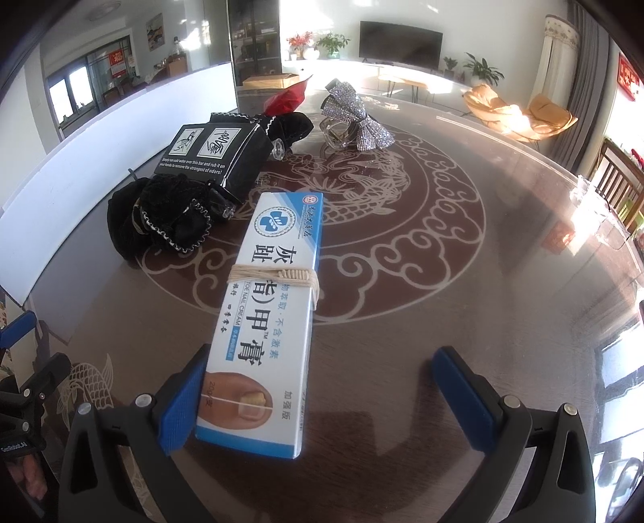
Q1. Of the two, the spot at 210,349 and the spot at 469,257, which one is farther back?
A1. The spot at 469,257.

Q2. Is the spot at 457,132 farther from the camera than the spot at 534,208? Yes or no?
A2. Yes.

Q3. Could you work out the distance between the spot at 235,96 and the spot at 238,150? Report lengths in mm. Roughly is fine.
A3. About 335 millimeters.

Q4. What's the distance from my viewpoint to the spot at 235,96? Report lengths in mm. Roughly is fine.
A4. About 351 millimeters.

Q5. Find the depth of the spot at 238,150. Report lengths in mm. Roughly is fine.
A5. About 152 millimeters.

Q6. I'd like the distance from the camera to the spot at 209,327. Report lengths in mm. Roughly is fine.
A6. About 123 millimeters.

